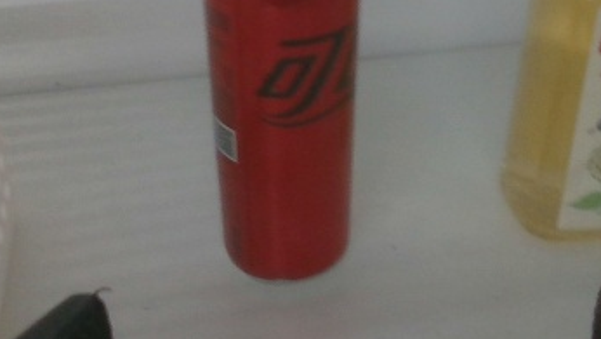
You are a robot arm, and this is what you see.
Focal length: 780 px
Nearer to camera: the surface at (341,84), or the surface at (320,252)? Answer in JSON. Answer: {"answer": "surface at (341,84)"}
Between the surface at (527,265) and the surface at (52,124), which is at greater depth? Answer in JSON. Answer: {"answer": "surface at (52,124)"}
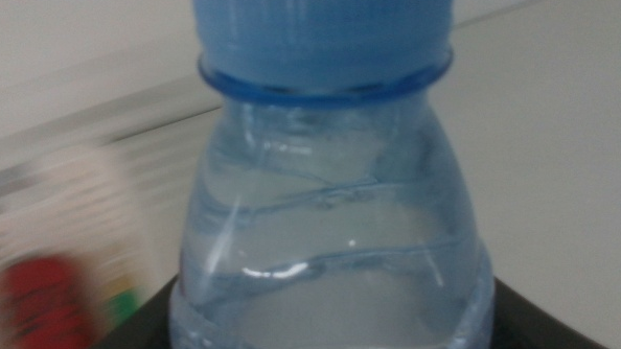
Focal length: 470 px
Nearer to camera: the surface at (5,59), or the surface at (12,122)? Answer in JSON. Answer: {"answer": "surface at (5,59)"}
